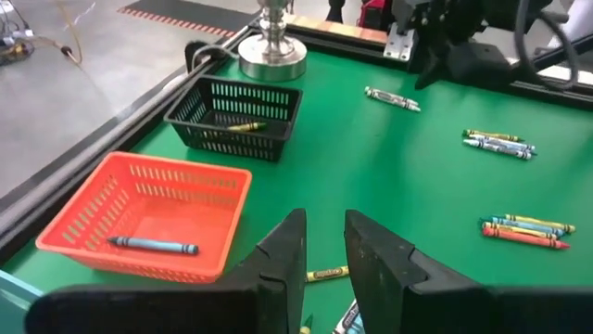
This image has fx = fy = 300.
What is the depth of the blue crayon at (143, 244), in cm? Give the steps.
Real size ≈ 9.2 cm
Edges: (107, 240), (198, 250)
Apparent size = √((198 - 107)² + (250 - 240)²) = 92 px
Depth = focal length × real size / apparent size = 300 × 9.2 / 92 = 30.0 cm
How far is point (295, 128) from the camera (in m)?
0.452
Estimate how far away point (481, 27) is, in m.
0.348
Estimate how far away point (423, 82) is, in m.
0.407
